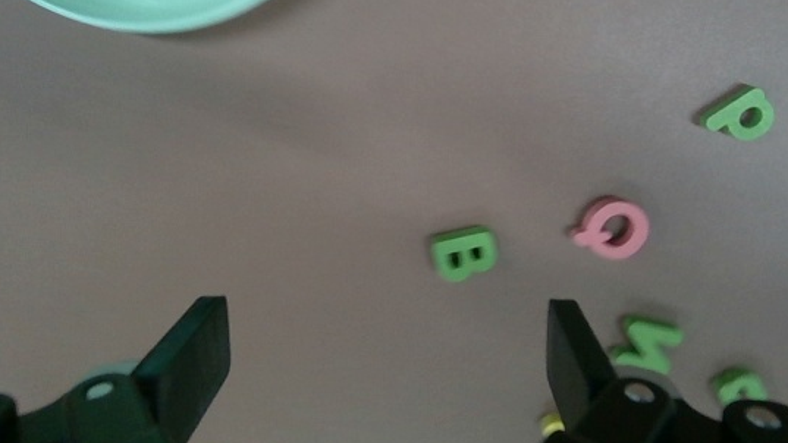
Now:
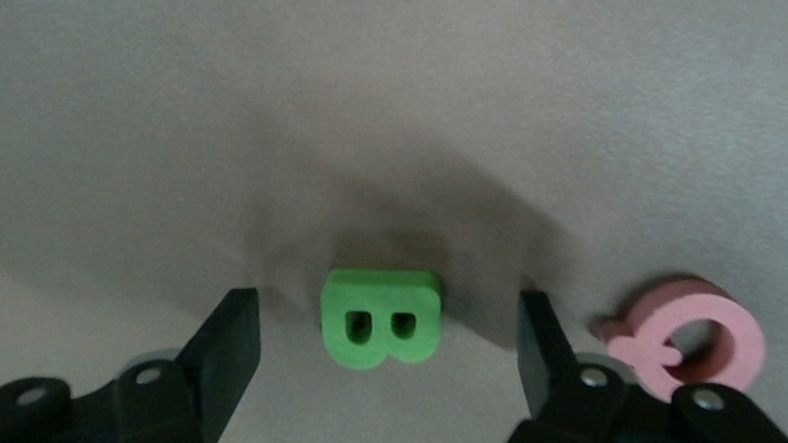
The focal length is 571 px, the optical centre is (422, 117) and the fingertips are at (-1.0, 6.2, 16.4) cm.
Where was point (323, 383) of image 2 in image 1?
[442, 292]
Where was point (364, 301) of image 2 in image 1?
[453, 247]
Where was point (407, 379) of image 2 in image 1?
[483, 279]
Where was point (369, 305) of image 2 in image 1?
[456, 249]
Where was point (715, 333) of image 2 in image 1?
[624, 220]
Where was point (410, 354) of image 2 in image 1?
[482, 267]
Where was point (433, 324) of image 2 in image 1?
[491, 249]
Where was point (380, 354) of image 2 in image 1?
[467, 271]
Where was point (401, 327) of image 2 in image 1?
[476, 254]
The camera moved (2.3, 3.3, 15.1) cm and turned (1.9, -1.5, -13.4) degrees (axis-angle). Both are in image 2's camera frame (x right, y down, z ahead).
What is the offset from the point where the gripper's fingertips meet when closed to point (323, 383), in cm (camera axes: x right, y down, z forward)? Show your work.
Match in image 1: (442, 292)
Lens distortion: small
Corrected for the turn = (442, 292) rotated by (-1.9, 1.5, 13.4) degrees = (413, 314)
Disparity in x = 413 − 323 = 90 px
Pixels from centre = 413 − 422 = -9 px
Depth = (focal length × move right − pixels from centre × move ahead) ÷ disparity = (571 × 2.3 − (-9) × 15.1) ÷ 90 = (1313.3 − (-135.9)) ÷ 90 = 1449.2 ÷ 90 = 16.1 cm
Right of the camera = (x − centre x) × depth ÷ focal length = (323 − 422) × 16.1 ÷ 571 = -2.8 cm
Down from the camera = (y − centre y) × depth ÷ focal length = (383 − 117) × 16.1 ÷ 571 = 7.5 cm
Offset = (right, down, depth) − fingertips = (-2.8, 7.5, 16.1) − (-1.0, 6.2, 16.4) = (-1.8, 1.3, -0.3) cm
Between the fingers? maybe
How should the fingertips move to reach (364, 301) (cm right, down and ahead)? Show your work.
Match in image 1: (453, 247)
Lens distortion: small
Corrected for the turn = (453, 247) rotated by (-1.9, 1.5, 13.4) degrees = (435, 273)
Disparity in x = 435 − 364 = 71 px
Pixels from centre = 435 − 422 = 13 px
Depth = (focal length × move right − pixels from centre × move ahead) ÷ disparity = (571 × 2.3 − 13 × 15.1) ÷ 71 = (1313.3 − 196.3) ÷ 71 = 1117 ÷ 71 = 15.7 cm
Right of the camera = (x − centre x) × depth ÷ focal length = (364 − 422) × 15.7 ÷ 571 = -1.6 cm
Down from the camera = (y − centre y) × depth ÷ focal length = (301 − 117) × 15.7 ÷ 571 = 5.1 cm
Offset = (right, down, depth) − fingertips = (-1.6, 5.1, 15.7) − (-1.0, 6.2, 16.4) = (-0.6, -1.1, -0.7) cm
Between the fingers? maybe
